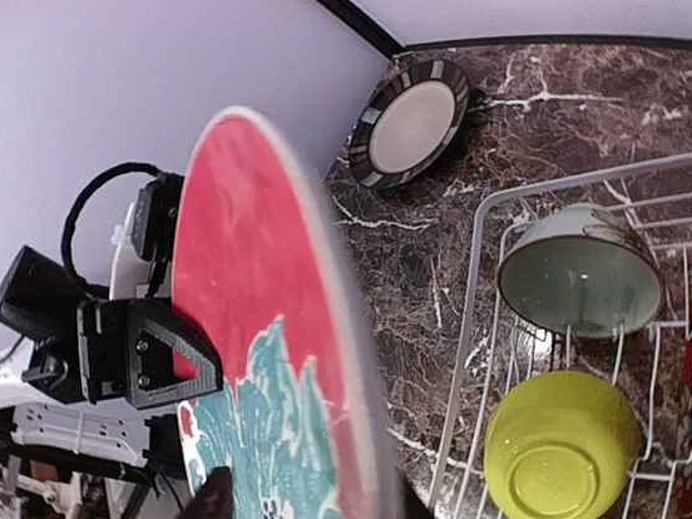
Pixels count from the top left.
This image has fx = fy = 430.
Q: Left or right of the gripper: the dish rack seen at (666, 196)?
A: Right, no doubt.
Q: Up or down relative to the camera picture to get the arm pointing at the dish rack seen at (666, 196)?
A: Direction: up.
